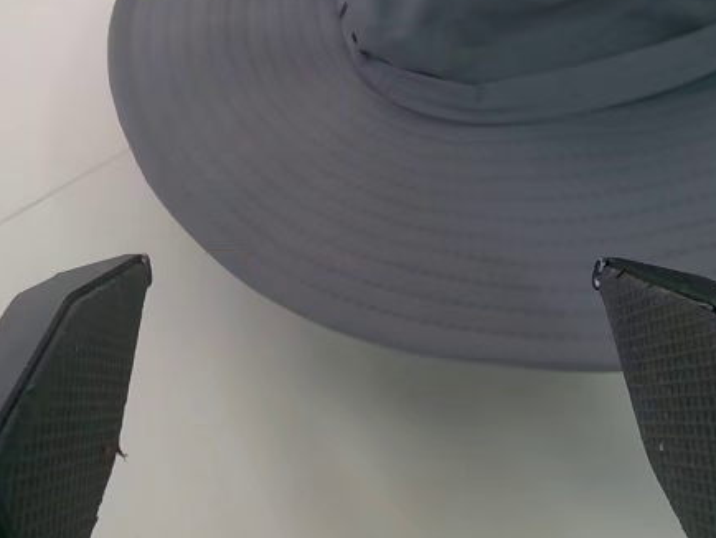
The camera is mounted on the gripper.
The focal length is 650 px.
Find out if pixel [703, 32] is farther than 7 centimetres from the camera yes
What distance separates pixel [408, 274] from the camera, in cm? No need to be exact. Roughly 16 centimetres from the viewpoint.
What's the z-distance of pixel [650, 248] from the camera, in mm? Pixel [650, 248] sits about 158 millimetres away.
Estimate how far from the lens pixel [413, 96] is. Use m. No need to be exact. Approximately 0.19 metres.
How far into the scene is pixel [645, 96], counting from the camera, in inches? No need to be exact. Depth: 7 inches.
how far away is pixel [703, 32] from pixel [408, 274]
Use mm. roughly 107 millimetres
